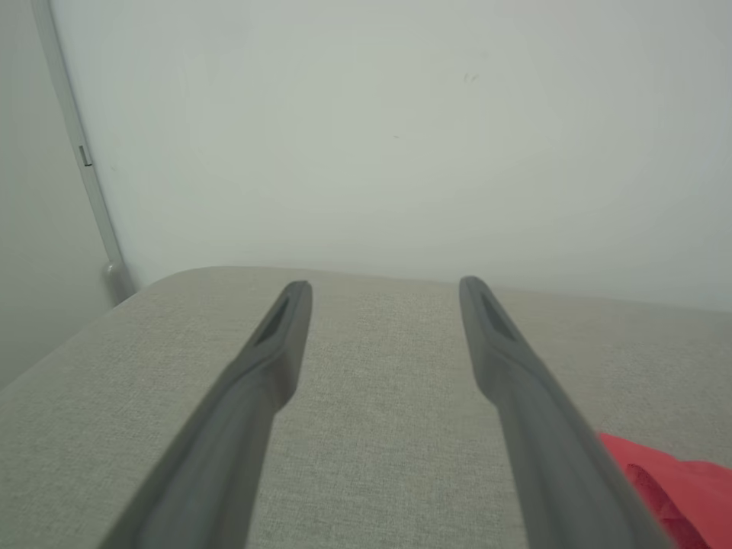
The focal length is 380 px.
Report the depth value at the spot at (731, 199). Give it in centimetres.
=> 51.8 centimetres
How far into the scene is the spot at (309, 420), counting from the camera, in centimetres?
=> 28.6 centimetres
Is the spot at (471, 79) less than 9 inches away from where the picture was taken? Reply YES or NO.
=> NO
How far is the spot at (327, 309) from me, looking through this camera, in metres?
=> 0.426 metres
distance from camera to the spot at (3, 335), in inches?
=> 24.5 inches
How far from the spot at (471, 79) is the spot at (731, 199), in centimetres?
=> 45.4 centimetres
